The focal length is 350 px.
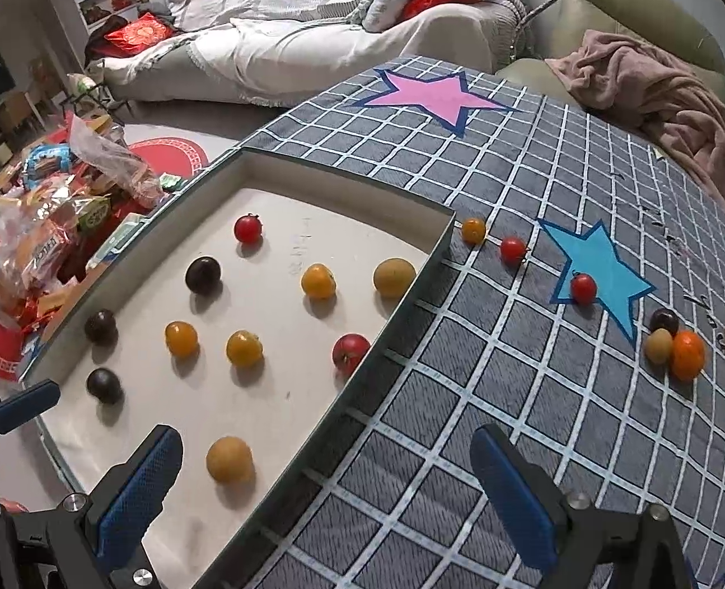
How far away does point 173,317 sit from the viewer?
22.4cm

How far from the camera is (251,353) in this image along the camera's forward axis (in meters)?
0.191

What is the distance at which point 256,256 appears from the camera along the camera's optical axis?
0.254 m

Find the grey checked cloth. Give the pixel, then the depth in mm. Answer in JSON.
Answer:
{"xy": [502, 396], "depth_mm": 191}

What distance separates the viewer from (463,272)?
24.3cm

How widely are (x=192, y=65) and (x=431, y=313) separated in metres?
1.725

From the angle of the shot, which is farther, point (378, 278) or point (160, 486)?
point (378, 278)

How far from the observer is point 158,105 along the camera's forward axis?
73.71 inches

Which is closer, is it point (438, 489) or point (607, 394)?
point (438, 489)

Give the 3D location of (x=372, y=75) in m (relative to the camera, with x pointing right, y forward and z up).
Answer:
(0.025, 0.461, 0.344)

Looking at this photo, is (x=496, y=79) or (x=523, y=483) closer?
(x=523, y=483)

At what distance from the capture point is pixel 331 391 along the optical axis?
0.194m

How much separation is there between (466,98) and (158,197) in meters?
0.595

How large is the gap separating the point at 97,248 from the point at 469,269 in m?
0.615

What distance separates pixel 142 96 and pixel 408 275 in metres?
2.459

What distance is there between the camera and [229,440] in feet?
0.520

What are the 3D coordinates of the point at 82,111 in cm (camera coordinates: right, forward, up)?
(-184.9, 152.5, 135.2)

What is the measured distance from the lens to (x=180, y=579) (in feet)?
0.410
